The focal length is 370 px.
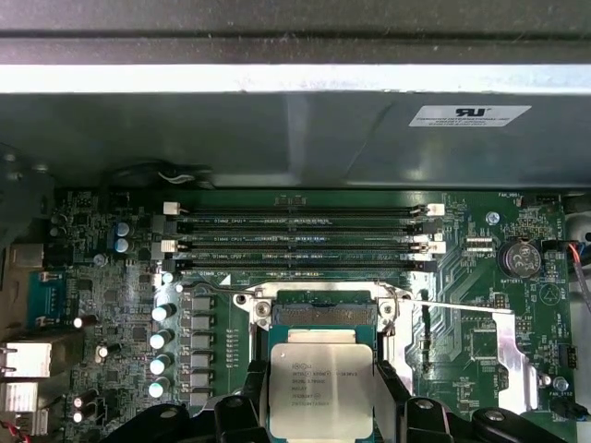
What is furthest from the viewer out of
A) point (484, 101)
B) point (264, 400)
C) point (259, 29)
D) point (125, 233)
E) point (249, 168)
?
point (125, 233)

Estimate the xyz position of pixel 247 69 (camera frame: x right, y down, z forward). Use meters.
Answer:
(-0.008, -0.028, 0.065)

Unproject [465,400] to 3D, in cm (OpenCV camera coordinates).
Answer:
(9.7, 9.8, 20.5)

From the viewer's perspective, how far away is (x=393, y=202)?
21.2 centimetres

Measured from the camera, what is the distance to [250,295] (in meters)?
0.21

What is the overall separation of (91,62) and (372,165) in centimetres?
12.6

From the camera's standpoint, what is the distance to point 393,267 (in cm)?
20.9

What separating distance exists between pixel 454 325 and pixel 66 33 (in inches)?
8.50

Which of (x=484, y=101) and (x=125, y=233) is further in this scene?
(x=125, y=233)

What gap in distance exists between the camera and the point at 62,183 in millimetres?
202

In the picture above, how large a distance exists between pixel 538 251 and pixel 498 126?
0.13 meters

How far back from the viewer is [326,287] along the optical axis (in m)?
0.21

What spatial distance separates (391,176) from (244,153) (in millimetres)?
81

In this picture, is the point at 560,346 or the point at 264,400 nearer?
the point at 264,400

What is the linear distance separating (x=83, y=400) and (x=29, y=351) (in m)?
0.04

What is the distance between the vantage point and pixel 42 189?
0.559 feet

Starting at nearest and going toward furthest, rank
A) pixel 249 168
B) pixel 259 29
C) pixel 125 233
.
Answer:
1. pixel 259 29
2. pixel 249 168
3. pixel 125 233

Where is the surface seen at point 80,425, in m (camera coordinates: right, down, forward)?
(-0.119, 0.110, 0.201)

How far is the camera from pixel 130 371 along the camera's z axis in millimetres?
205

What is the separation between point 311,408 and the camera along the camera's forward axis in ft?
0.49

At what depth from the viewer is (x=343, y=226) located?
21.1 cm

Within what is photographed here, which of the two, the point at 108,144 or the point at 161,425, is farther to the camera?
the point at 108,144

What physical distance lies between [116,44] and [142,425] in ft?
0.30
